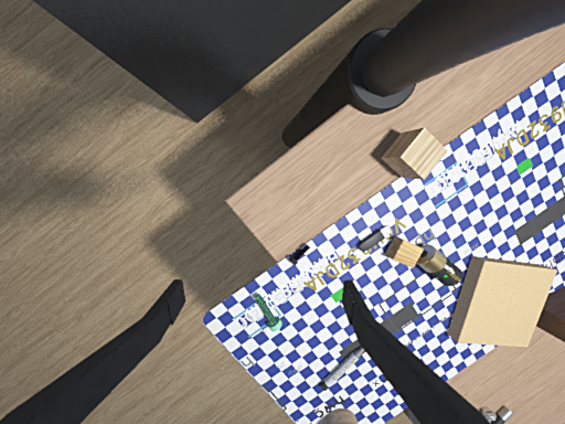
distance from the battery at (x=439, y=266) to the USB stick at (x=373, y=239)? I need it in mm. A rough figure will do. Tell me briefly.
I get 95 mm.
Taking depth into account, what's the distance between the bolt at (x=299, y=255) and the marker at (x=341, y=369)? I need it in mm. A rough figure will do. Tell me briefly.
About 201 mm.
From where this photo was taken, how far away is the spot at (x=520, y=315)? I need it in mm. A rough figure will do. Tell me briefly.
About 370 mm.
